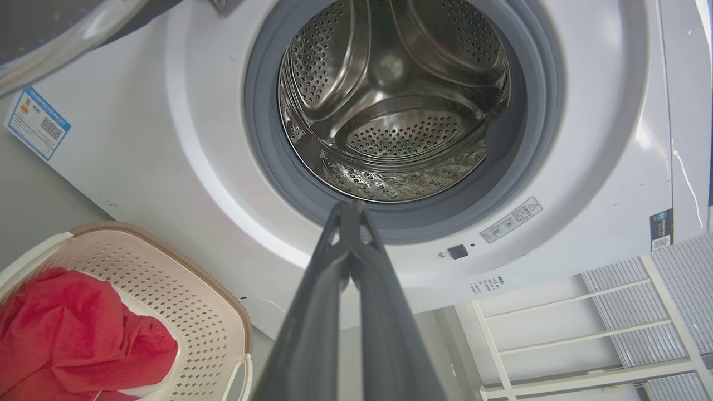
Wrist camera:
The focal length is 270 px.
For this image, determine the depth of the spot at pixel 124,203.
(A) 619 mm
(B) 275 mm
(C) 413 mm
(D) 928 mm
C
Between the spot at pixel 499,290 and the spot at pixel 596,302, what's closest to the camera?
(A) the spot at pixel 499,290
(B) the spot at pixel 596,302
A
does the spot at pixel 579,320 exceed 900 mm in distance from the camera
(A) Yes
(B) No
A
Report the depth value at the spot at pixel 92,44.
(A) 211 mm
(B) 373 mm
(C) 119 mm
A
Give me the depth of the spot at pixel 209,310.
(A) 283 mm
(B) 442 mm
B
